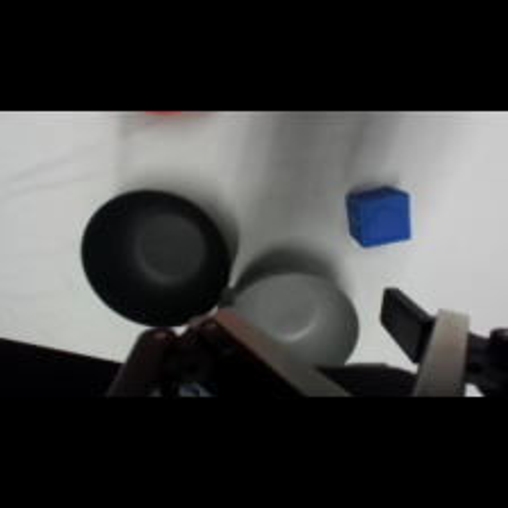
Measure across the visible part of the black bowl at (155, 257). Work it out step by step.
Actual size ≈ 17.0 cm
Edges: (108, 306), (203, 211)
Size in the image = √((203 − 108)² + (306 − 211)²) = 134 px
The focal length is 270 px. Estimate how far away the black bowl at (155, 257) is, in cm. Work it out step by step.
Distance from the camera = focal length × actual size ÷ size in the image = 270 × 17.0 ÷ 134 = 34.3 cm
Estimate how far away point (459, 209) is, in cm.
35.5
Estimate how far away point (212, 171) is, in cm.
33.9
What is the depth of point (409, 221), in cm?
30.5
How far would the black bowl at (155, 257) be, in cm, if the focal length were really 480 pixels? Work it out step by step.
Distance from the camera = focal length × actual size ÷ size in the image = 480 × 17.0 ÷ 134 = 60.9 cm
